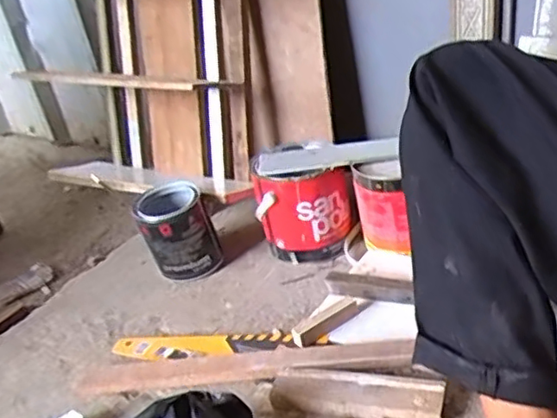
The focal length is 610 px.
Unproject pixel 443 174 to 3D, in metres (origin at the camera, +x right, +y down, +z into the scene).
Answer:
(0.153, -0.033, 0.552)

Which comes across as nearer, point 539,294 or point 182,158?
point 539,294

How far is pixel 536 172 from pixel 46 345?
74.3 centimetres

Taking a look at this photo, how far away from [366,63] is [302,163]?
0.279 metres

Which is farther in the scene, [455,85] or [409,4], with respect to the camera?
[409,4]

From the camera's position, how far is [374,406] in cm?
68.3

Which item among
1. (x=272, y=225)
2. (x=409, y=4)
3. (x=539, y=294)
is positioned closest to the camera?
(x=539, y=294)

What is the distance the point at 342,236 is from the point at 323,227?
50 millimetres

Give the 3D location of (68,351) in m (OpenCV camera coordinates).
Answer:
(-0.293, 0.207, 0.928)

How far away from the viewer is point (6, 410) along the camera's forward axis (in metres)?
0.840

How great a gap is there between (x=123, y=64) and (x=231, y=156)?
335mm

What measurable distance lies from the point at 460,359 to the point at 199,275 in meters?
0.608

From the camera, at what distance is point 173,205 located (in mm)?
1065

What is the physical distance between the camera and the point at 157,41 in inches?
49.83

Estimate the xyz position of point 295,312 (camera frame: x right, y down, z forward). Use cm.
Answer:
(2.8, 15.8, 92.8)

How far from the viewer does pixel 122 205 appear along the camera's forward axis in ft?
4.814

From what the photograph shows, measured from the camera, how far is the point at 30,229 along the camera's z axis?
1.426 metres

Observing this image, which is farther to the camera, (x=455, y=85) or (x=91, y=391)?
(x=91, y=391)

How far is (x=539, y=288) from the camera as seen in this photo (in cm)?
49.7

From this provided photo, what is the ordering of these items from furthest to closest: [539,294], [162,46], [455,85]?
[162,46]
[455,85]
[539,294]

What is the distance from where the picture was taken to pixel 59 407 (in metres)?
0.823

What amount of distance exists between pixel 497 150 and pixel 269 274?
1.888 feet

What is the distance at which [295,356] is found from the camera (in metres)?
0.796
